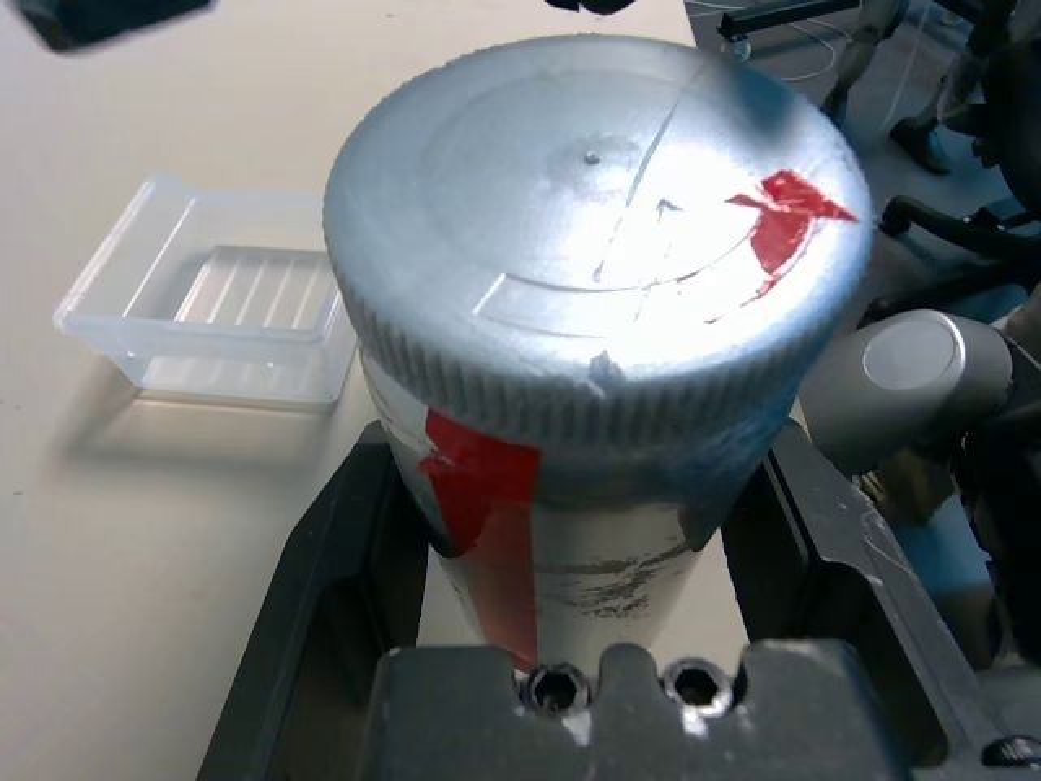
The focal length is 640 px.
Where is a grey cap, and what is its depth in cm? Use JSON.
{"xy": [597, 239], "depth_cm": 7.0}
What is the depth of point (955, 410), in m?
0.354
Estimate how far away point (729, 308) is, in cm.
6.6
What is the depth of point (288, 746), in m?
0.070
